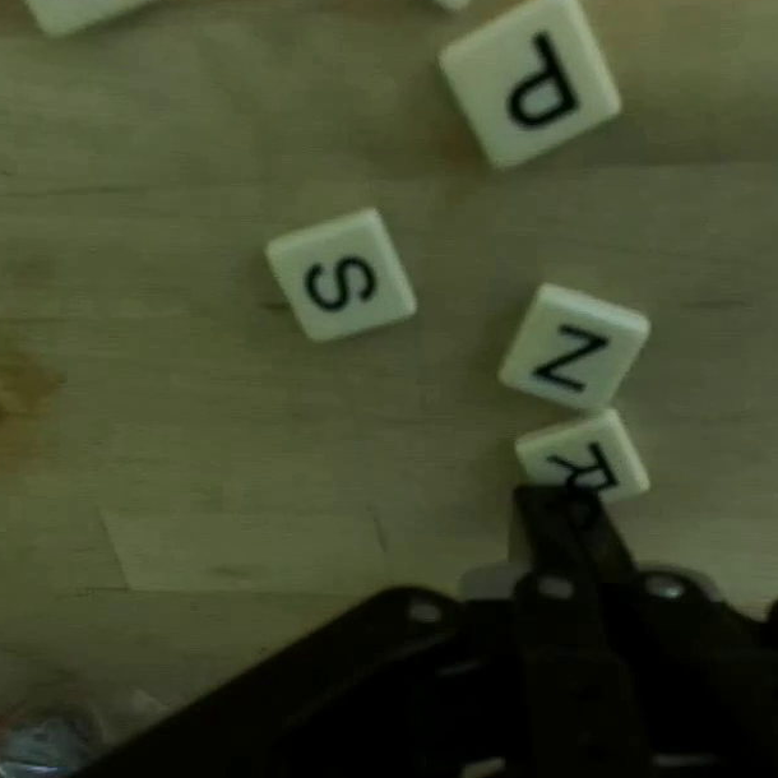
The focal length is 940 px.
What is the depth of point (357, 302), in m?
0.149
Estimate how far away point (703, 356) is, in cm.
15.3
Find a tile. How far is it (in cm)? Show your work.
Pixel: (529, 78)
Edge pixels: (464, 111), (598, 46)
Size in the image = √((598 - 464)² + (111 - 46)²) = 149 px
Physical size ≈ 1.9 cm
Depth = focal length · physical size / size in the image = 940 · 1.9 / 149 = 12.0 cm
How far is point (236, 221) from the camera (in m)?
0.147
